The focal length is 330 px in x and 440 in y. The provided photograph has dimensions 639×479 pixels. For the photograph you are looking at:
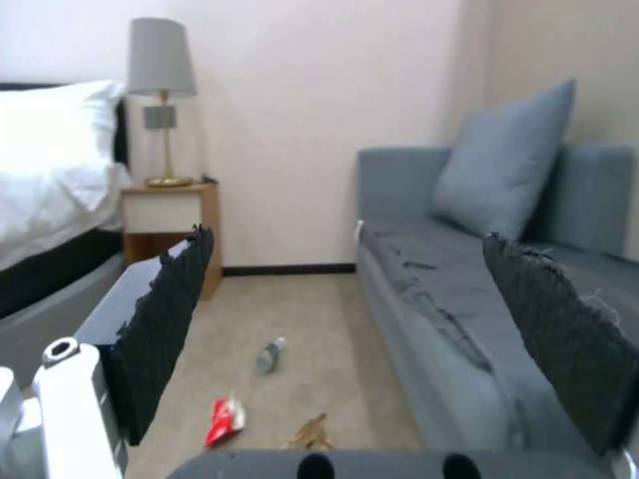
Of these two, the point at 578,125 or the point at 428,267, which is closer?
the point at 428,267

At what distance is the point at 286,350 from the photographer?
126.8 centimetres

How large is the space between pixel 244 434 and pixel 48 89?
1714 millimetres

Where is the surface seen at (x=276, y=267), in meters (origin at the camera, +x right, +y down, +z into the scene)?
(-0.266, 0.124, 2.000)

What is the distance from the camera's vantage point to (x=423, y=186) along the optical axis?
5.877ft

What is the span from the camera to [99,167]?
1.32m

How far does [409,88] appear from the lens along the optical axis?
1893 mm

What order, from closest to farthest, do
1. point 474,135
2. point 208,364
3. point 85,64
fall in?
point 208,364, point 474,135, point 85,64

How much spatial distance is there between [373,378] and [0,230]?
1.19m

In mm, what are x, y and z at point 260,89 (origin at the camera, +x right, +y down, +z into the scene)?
(-341, -654, 1863)

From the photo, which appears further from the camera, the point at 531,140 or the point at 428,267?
the point at 531,140

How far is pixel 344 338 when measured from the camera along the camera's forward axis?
4.396 feet

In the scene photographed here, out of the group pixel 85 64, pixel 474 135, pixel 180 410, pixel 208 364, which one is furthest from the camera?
pixel 85 64

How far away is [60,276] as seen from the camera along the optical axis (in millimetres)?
1215

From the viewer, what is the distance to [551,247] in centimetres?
115.7

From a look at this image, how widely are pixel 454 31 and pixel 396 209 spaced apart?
84.8cm

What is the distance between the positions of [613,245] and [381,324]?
0.80 m

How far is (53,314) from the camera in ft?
3.71

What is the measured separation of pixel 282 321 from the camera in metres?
1.48

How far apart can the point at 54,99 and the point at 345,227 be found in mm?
1597

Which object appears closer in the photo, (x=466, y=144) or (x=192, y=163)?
(x=466, y=144)

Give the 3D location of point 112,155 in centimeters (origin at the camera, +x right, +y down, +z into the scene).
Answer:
(-108.7, -33.7, 169.0)

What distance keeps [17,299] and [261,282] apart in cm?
106.2
